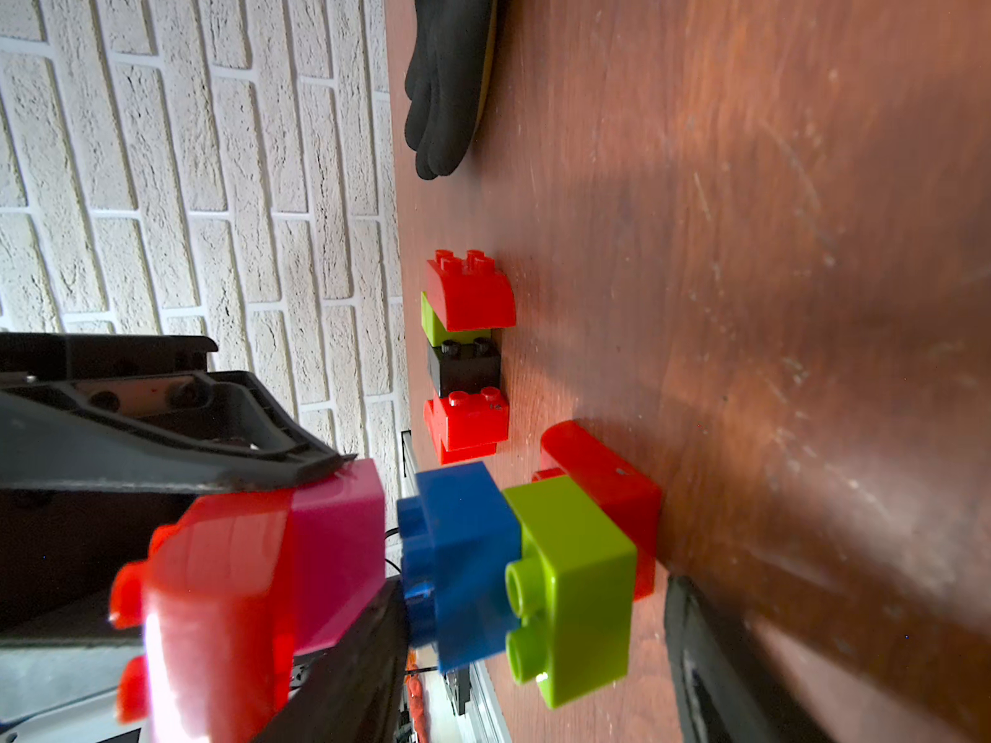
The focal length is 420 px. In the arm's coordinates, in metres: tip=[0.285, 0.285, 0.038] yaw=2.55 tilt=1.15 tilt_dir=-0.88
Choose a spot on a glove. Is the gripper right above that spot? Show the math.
Glove: at (448, 84)
Spot straight below the gripper: (543, 602)
Offset right in the image ≈ -0.116 m
Offset up in the image ≈ 0.140 m
Image right, in the arm's axes = (cos(yaw), sin(yaw)) = (cos(2.55), sin(2.55)) = (-0.830, 0.558)
Image up, in the arm's axes = (-sin(yaw), cos(yaw)) = (-0.558, -0.830)
Move = offset right · image right + offset up · image up = -0.116 · (-0.830, 0.558) + 0.140 · (-0.558, -0.830) = (0.018, -0.181) m
Target = tip + move = (0.285, 0.285) + (0.018, -0.181) = (0.303, 0.104) m
Distance to move = √(0.018² + (-0.181)²) = 0.182 m
Lined up (within 0.02 m)? 0.182 ≥ 0.02, so no
